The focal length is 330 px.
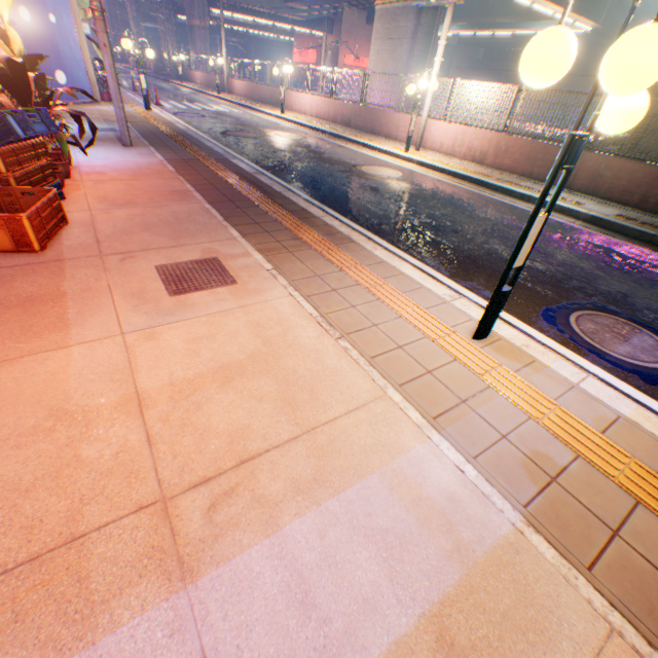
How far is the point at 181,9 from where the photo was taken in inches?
1687

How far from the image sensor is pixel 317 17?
38.3m

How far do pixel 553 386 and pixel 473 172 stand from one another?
9716 millimetres

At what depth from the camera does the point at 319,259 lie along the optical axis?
4090 mm

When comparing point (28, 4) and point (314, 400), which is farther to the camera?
point (28, 4)

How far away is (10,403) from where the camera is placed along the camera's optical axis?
2008mm

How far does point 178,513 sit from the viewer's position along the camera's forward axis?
1.62 meters

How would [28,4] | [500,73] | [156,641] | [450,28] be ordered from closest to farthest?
[156,641]
[28,4]
[450,28]
[500,73]

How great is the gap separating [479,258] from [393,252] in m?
1.43

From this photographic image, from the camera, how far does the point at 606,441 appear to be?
2270 mm

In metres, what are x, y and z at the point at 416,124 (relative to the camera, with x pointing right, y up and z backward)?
(3.48, 8.07, -13.01)

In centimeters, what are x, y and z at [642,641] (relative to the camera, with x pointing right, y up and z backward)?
(135, -135, -142)

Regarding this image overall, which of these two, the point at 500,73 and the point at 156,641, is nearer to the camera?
the point at 156,641

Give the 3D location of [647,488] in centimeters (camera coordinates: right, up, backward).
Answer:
(194, -97, -201)

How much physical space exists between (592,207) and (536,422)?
8.61 m

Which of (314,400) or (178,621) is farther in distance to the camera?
(314,400)

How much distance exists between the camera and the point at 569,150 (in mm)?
2139

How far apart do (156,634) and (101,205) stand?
17.2ft

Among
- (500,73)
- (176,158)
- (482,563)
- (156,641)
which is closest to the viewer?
(156,641)

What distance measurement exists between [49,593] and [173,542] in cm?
46

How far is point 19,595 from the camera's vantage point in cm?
132

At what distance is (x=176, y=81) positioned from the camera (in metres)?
34.1

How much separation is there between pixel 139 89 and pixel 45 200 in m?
27.6
